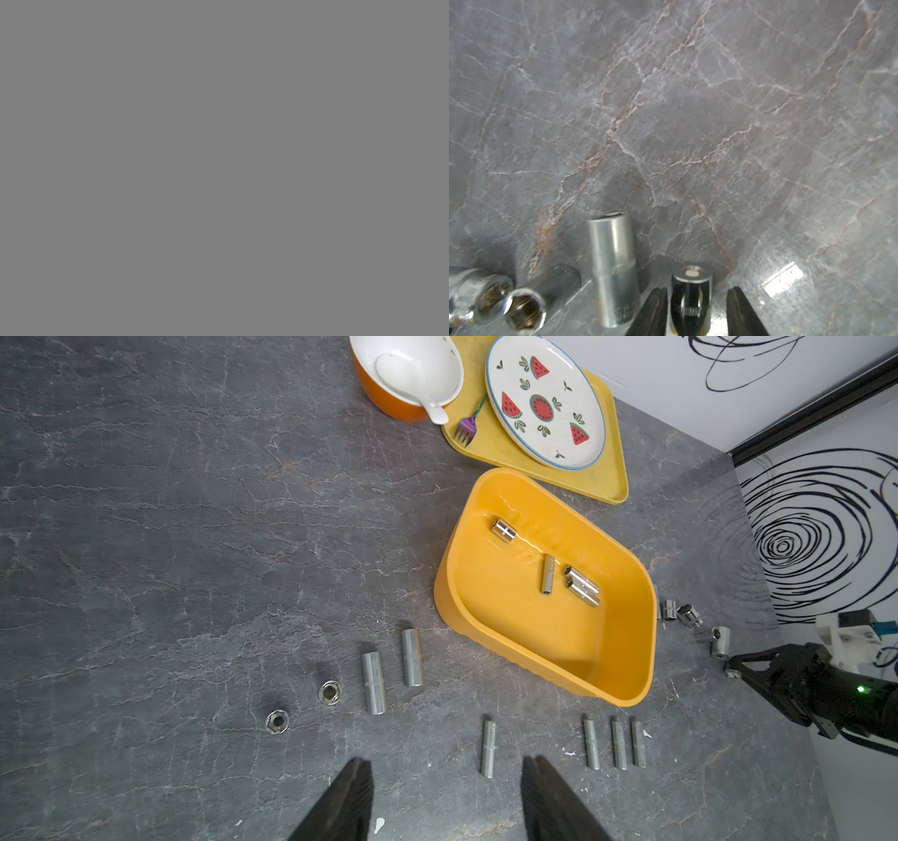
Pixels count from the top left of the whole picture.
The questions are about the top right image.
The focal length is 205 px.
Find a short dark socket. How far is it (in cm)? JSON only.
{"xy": [690, 303], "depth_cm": 8.7}
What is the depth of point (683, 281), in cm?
8.8
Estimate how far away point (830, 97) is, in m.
0.103
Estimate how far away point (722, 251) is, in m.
0.107
